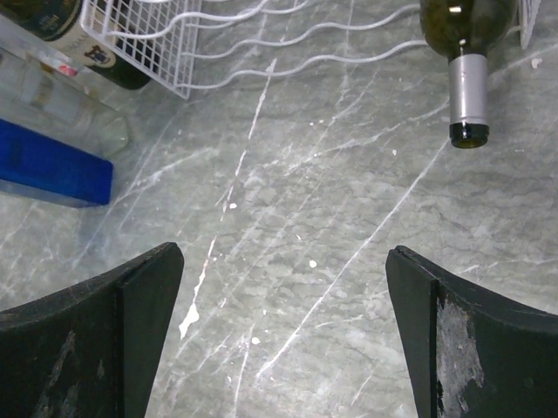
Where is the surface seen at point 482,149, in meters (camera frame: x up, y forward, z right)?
(0.052, 0.319, 0.177)

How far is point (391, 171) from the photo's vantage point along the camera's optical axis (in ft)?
1.146

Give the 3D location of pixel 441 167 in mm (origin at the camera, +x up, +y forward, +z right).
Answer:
(37, 330, 145)

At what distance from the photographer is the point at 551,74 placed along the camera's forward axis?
307 mm

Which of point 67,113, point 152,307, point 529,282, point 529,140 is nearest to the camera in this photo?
point 152,307

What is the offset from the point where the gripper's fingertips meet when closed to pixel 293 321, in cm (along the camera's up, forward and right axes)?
(-8.9, 21.0, 1.2)

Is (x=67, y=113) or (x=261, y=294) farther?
(x=67, y=113)

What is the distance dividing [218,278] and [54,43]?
0.312 meters

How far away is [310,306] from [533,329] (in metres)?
0.304

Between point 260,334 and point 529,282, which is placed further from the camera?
point 260,334

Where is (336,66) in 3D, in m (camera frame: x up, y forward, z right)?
(0.151, 0.396, 0.061)

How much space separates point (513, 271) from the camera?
290mm

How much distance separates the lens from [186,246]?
1.412 feet

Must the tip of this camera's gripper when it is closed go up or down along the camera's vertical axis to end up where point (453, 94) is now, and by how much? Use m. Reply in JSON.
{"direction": "up", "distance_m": 0.109}

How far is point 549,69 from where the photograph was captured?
12.15 inches

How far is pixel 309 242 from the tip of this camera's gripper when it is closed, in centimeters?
22.2

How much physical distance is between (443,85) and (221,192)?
0.827ft

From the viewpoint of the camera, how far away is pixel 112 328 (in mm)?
98

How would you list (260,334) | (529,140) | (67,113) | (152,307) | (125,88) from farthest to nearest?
(125,88) > (67,113) > (260,334) > (529,140) > (152,307)

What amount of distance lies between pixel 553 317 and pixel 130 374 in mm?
107

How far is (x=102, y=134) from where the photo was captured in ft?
1.592

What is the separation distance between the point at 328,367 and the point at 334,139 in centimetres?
21.7

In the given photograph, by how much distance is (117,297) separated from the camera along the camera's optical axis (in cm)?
10.1

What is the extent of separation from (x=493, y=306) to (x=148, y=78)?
0.519m

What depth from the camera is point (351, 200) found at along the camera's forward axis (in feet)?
1.180

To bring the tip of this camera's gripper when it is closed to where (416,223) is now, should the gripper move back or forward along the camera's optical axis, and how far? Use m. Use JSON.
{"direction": "forward", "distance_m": 0.181}
